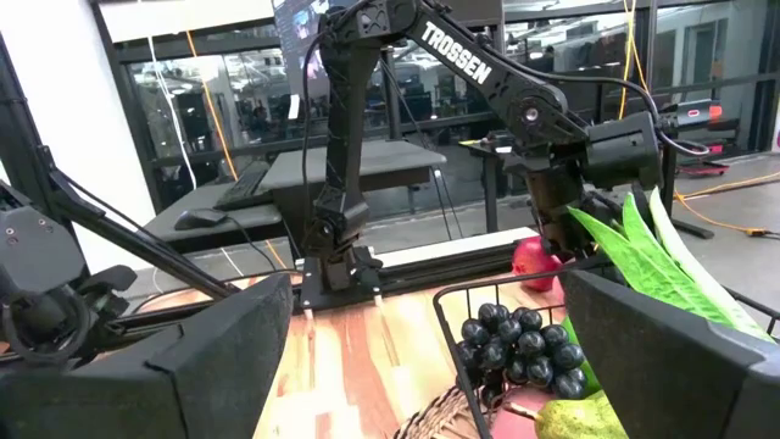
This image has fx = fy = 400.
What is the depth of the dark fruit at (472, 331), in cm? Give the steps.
Physical size ≈ 2.7 cm
Opposite edges: (463, 322), (484, 343)
Size in pixels = √((484 − 463)² + (343 − 322)²) = 30 px
Depth = focal length × physical size / size in pixels = 400 × 2.7 / 30 = 36.0 cm
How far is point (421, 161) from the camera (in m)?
0.98
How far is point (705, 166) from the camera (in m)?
3.65
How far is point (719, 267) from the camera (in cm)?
216.4
